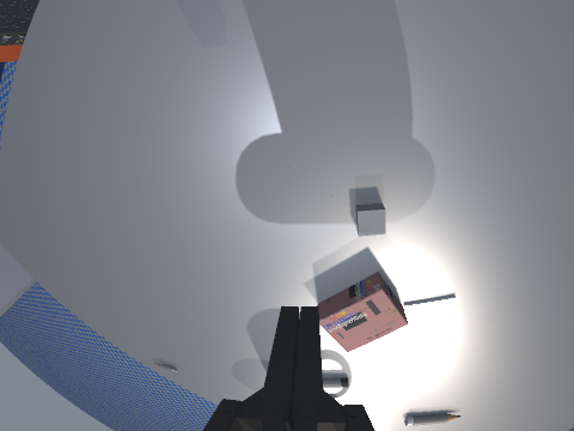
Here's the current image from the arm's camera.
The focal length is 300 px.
Estimate depth: the marker near 428,419. Tell me briefly. Answer: Roughly 35.9 cm from the viewpoint.
Estimate depth: the plug near 166,366. Tell me briefly. Answer: Roughly 36.8 cm from the viewpoint.
Estimate depth: the spot at pixel 66,225. Tell me briefly. Answer: Roughly 29.2 cm from the viewpoint.
Estimate depth: the box near 361,313. Tell me briefly. Answer: Roughly 25.3 cm from the viewpoint.
Estimate depth: the block near 371,219. Tell me briefly. Answer: Roughly 23.0 cm from the viewpoint.
Estimate depth: the spot at pixel 404,392. Tell me briefly. Answer: Roughly 34.5 cm from the viewpoint.
How far does the spot at pixel 109,310 lie from the point of view of this shot? Tell me briefly. Answer: Approximately 34.2 cm.
